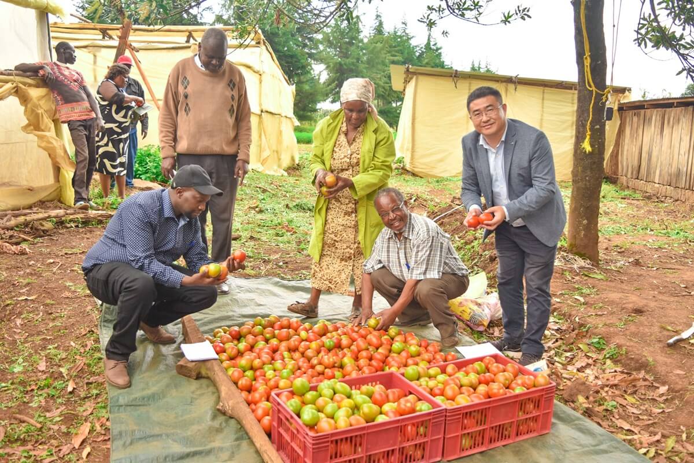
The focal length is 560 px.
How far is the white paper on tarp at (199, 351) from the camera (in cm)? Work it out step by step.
Endpoints: (180, 346), (218, 357)
Real size ≈ 27.9 cm
Size in pixels = √((218 − 180)² + (357 − 346)²) = 40 px
Distance = focal length × real size ÷ size in pixels = 560 × 27.9 ÷ 40 = 390.6 cm
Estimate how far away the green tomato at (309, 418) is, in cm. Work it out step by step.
Endpoints: (300, 417), (320, 417)
Real size ≈ 10.0 cm
Size in pixels = 320 − 300 = 20 px
Distance = focal length × real size ÷ size in pixels = 560 × 10.0 ÷ 20 = 280.0 cm
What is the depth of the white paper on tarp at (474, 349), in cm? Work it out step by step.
Endpoints: (455, 347), (500, 353)
Real size ≈ 31.8 cm
Size in pixels = √((500 − 455)² + (353 − 347)²) = 45 px
Distance = focal length × real size ÷ size in pixels = 560 × 31.8 ÷ 45 = 395.7 cm
